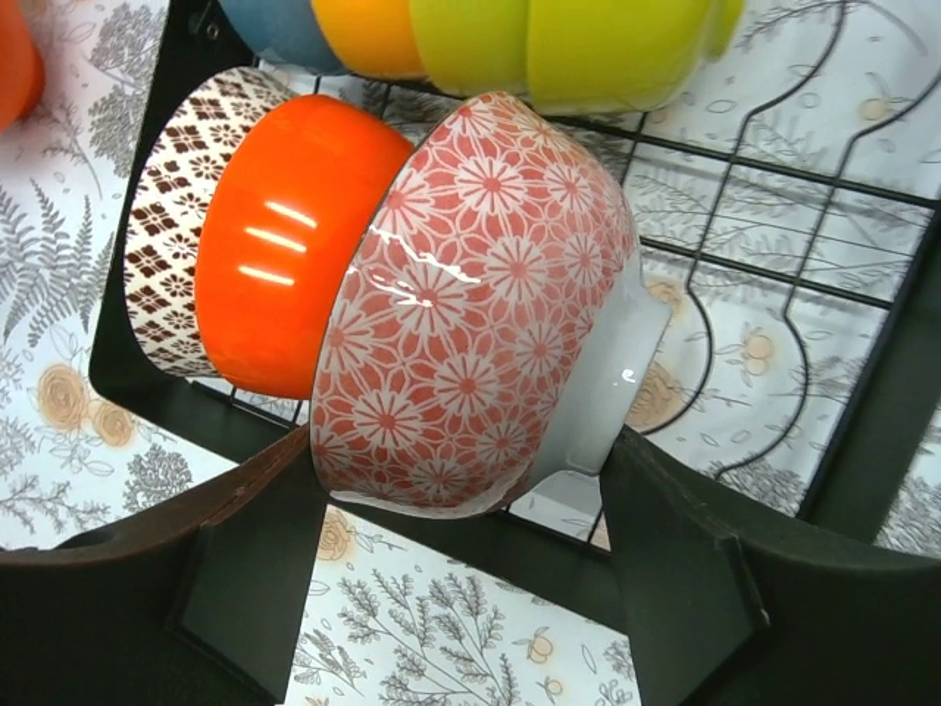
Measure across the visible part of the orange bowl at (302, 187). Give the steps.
True size ≈ 9.8 cm
Edge pixels: (227, 378), (341, 103)
Size in pixels = √((341 - 227)² + (378 - 103)²) = 298 px
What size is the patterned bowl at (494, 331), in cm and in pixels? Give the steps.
True size ≈ 9.1 cm
Edge pixels: (410, 514), (575, 143)
Size in pixels = √((575 - 410)² + (514 - 143)²) = 406 px
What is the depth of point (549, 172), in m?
0.116
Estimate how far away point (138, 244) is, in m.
0.166
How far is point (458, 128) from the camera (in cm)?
11.3
